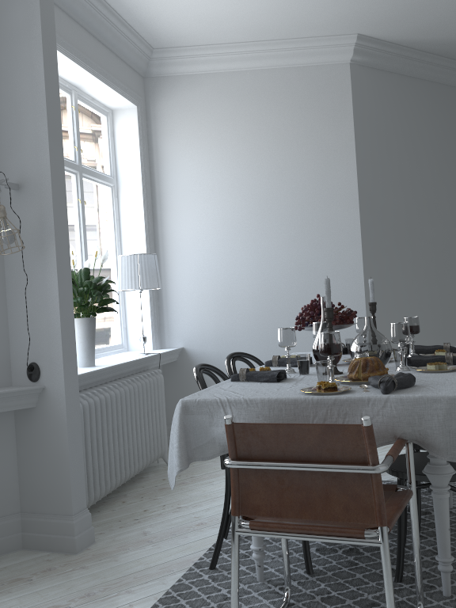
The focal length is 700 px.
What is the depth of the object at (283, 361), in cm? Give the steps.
Edge pixels: (264, 362), (312, 360)
Actual size ≈ 24.8 cm
Apparent size = √((312 − 264)² + (362 − 360)²) = 48 px
Depth = focal length × actual size ÷ apparent size = 700 × 24.8 ÷ 48 = 361.7 cm
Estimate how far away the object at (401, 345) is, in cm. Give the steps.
Edge pixels: (400, 322), (400, 371)
Actual size ≈ 21.8 cm
Apparent size = 371 − 322 = 49 px
Depth = focal length × actual size ÷ apparent size = 700 × 21.8 ÷ 49 = 311.4 cm
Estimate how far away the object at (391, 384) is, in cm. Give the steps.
Edge pixels: (369, 384), (415, 377)
Actual size ≈ 16.7 cm
Apparent size = √((415 − 369)² + (384 − 377)²) = 47 px
Depth = focal length × actual size ÷ apparent size = 700 × 16.7 ÷ 47 = 248.7 cm
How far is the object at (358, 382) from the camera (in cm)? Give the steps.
Edge pixels: (335, 378), (386, 375)
Actual size ≈ 20.6 cm
Apparent size = √((386 − 335)² + (378 − 375)²) = 51 px
Depth = focal length × actual size ÷ apparent size = 700 × 20.6 ÷ 51 = 282.7 cm
